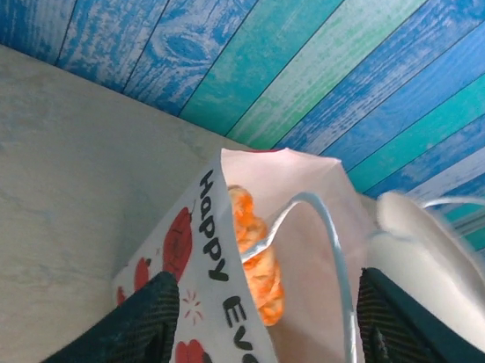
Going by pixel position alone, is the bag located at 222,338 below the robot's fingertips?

Yes.

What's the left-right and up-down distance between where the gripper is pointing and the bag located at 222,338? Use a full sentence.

Depth aside, aligning with the bag located at 222,338 needs a move of 1.0in to the left and 3.7in down.

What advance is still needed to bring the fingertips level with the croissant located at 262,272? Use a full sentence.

The gripper's remaining advance to be level with the croissant located at 262,272 is 4.7in.

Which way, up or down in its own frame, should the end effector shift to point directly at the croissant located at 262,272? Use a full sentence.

To aim directly at the croissant located at 262,272, the end effector must shift, in its own frame, down.

